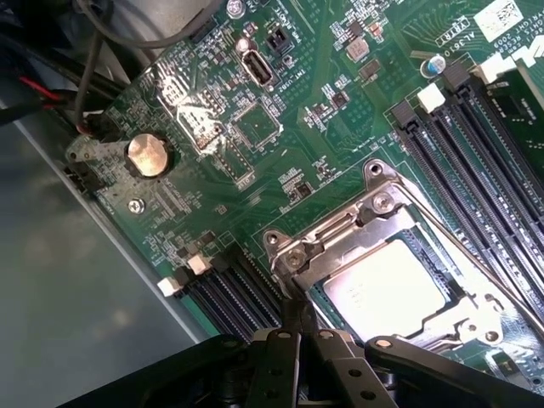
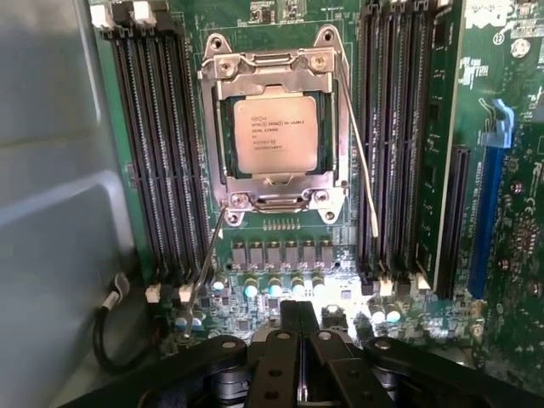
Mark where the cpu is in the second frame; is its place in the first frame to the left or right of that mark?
right
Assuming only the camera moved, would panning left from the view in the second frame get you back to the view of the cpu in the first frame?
yes
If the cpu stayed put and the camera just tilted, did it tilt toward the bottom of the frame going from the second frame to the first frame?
no
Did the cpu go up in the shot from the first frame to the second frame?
yes
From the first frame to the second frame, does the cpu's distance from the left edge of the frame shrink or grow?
shrink
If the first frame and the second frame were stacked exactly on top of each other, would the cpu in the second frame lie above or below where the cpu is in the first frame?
above
